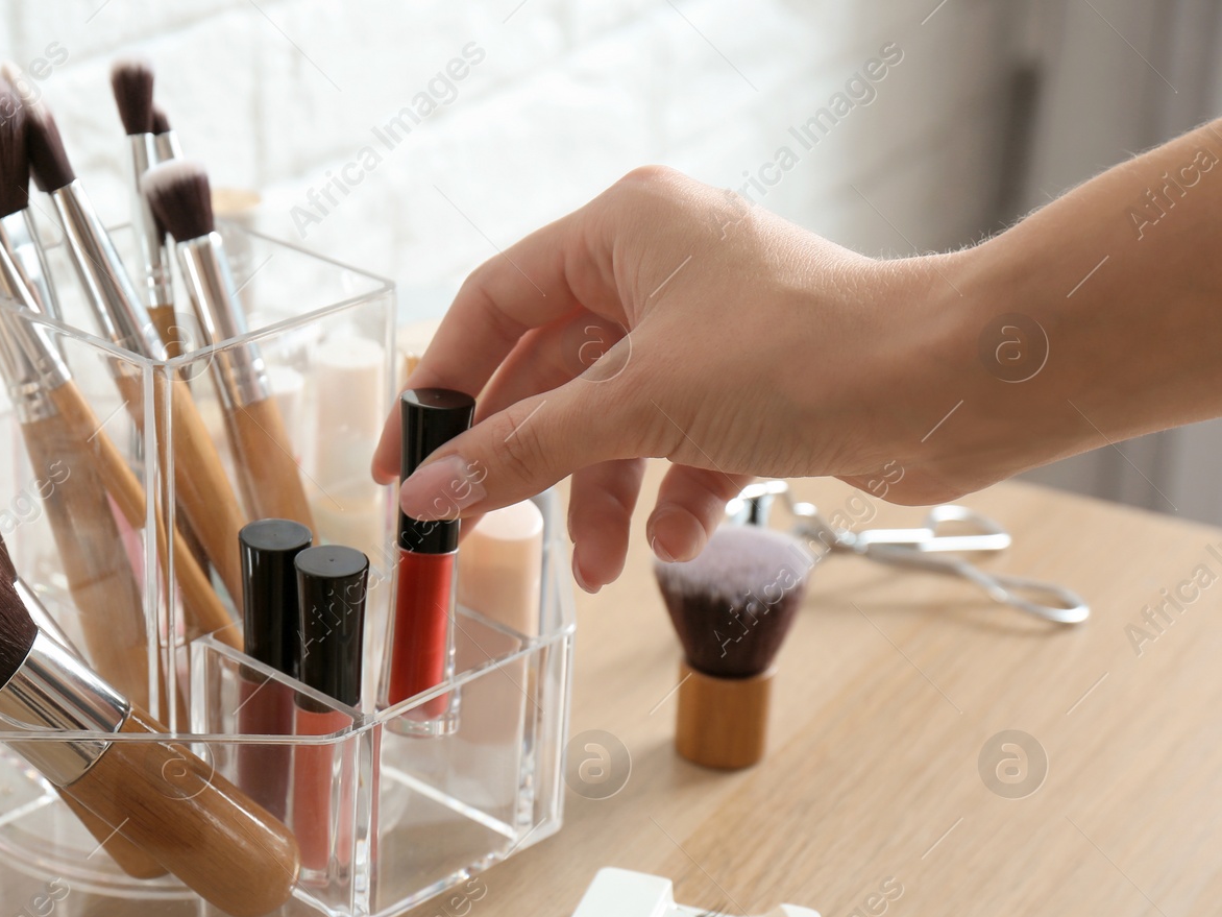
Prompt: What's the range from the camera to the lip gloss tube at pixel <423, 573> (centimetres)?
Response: 63.6

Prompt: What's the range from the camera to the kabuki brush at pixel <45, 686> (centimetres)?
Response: 58.8

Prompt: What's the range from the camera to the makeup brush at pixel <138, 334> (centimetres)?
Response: 64.8

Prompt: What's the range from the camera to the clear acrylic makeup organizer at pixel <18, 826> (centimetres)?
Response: 66.0

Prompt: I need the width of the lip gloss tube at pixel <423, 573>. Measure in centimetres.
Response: 1.7

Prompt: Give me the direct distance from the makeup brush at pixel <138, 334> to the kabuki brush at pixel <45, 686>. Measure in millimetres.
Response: 113

